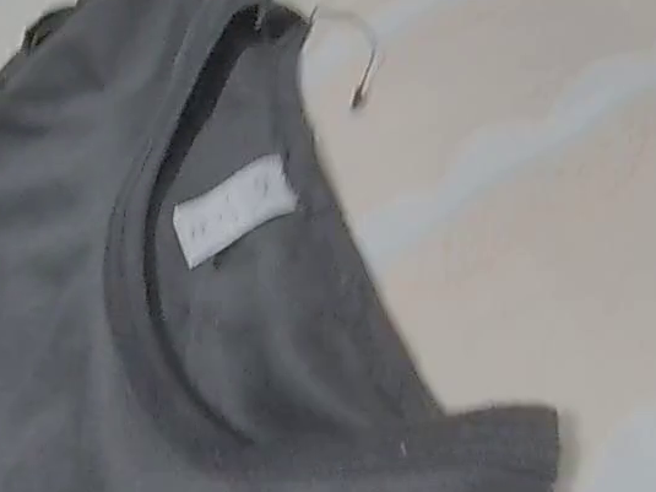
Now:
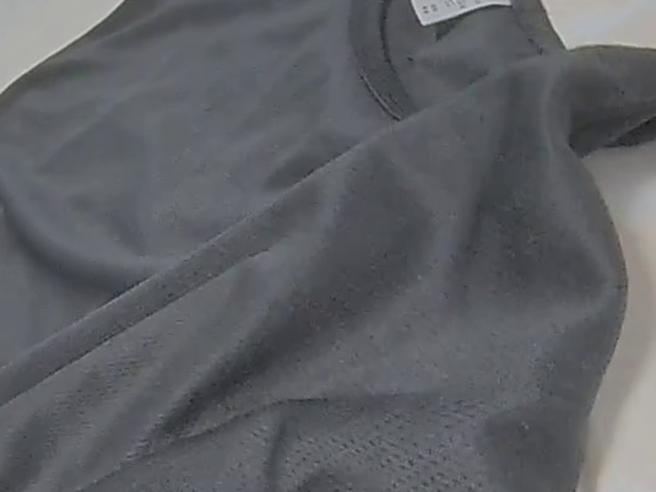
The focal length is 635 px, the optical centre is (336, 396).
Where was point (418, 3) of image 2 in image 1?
[184, 222]
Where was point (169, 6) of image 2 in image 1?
out of view
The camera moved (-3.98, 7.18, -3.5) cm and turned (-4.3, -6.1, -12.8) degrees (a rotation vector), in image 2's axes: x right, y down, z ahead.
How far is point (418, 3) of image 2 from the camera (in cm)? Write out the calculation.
In image 1: (184, 222)
Lens distortion: too large to triangulate
Depth ≈ 20.3 cm
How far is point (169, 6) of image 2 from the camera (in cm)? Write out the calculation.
In image 1: out of view, so can't triangulate
Depth ≈ 32.9 cm
